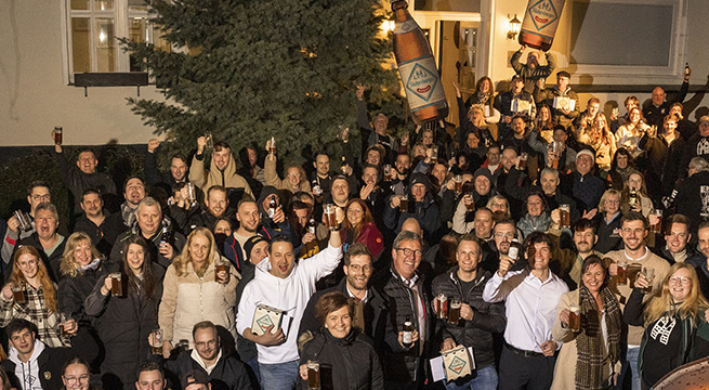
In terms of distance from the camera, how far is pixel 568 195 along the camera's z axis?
28.0ft

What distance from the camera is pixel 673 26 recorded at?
14562 millimetres

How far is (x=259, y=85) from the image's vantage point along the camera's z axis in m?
10.9

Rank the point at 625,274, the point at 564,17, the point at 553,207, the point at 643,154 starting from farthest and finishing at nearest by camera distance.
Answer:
1. the point at 564,17
2. the point at 643,154
3. the point at 553,207
4. the point at 625,274

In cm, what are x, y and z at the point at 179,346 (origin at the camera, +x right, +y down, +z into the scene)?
(-121, 105, 606)

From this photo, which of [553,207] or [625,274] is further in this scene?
[553,207]

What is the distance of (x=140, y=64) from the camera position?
11.2 m

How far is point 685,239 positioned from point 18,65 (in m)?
9.44

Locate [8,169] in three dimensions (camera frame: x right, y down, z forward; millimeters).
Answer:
(-4330, -321, 11061)

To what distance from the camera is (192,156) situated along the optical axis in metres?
11.3

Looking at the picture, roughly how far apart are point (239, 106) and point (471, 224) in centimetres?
413

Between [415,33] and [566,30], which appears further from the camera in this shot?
[566,30]

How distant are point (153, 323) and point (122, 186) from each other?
6.69 metres

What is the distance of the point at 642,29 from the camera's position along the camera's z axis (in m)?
14.7

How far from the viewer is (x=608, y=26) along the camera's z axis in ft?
47.9

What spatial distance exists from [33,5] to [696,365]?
1003 centimetres

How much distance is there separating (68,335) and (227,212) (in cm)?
198

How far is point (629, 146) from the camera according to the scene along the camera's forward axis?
408 inches

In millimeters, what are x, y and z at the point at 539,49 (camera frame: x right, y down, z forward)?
(2760, -2169, 12716)

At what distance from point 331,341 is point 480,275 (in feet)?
4.51

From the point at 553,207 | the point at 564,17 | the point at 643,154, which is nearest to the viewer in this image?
the point at 553,207

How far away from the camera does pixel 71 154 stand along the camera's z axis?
12.2 meters

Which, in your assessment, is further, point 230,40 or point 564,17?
point 564,17
